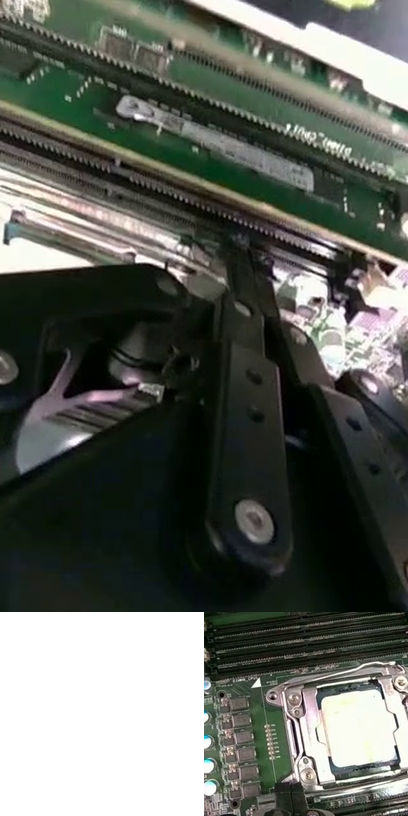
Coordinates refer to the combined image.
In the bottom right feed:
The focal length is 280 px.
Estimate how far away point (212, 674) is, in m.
0.169
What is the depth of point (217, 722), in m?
0.174
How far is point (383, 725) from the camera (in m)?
0.168
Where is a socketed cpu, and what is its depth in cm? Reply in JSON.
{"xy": [358, 727], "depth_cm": 16.7}
